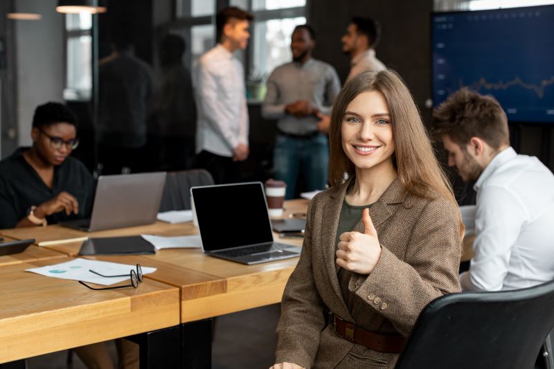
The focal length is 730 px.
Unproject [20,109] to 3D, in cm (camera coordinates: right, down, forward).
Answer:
(-171, -50, 489)

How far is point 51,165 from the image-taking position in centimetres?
325

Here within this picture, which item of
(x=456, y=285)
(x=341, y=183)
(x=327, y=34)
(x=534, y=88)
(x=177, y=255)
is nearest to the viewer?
(x=456, y=285)

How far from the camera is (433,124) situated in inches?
112

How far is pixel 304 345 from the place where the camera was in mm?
1727

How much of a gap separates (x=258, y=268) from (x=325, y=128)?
315cm

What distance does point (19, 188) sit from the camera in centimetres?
314

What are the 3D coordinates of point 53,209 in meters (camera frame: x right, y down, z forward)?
(-0.87, 0.10, 2.86)

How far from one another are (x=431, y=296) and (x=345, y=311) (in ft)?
0.78

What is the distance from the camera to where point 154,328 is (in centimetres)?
186

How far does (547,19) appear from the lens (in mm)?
4730

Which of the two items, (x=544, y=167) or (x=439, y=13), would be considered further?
(x=439, y=13)

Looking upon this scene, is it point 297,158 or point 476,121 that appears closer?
point 476,121

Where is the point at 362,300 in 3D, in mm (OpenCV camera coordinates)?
(184, 248, 1573)

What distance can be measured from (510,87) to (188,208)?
8.25ft

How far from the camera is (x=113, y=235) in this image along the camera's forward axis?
8.88ft

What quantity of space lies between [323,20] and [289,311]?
526 cm

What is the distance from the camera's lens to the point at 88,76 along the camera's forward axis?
522 cm

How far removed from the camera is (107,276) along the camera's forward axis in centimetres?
200

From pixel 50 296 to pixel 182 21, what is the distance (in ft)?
14.6

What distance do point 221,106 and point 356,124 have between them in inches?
139

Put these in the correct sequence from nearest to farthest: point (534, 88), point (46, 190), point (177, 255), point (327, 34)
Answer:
1. point (177, 255)
2. point (46, 190)
3. point (534, 88)
4. point (327, 34)

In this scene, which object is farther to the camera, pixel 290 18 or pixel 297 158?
pixel 290 18
